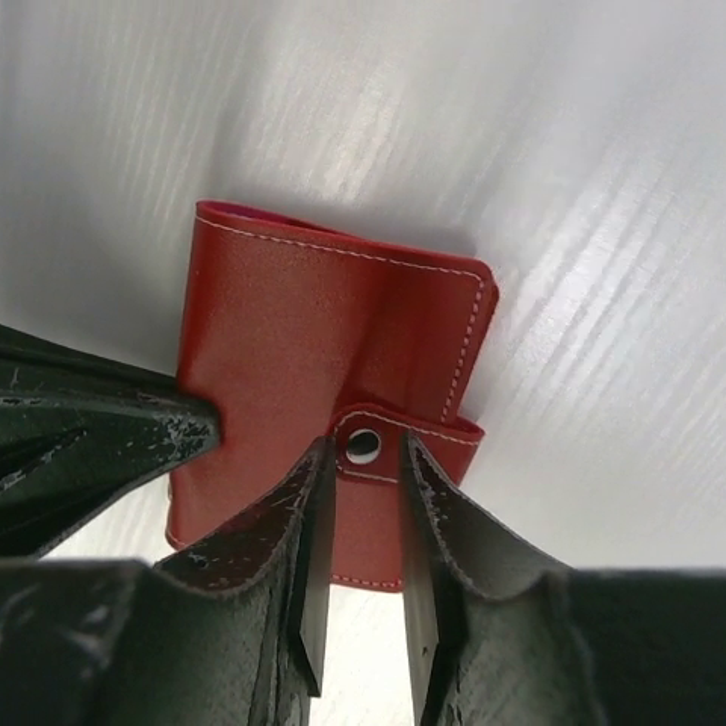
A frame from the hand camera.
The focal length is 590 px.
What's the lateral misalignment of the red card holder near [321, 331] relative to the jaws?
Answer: Left by 12 millimetres.
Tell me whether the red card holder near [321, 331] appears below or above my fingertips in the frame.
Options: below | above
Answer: above
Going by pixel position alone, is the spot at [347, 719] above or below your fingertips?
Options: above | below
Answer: below
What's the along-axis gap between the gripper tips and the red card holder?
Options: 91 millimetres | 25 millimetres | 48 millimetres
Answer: 25 millimetres
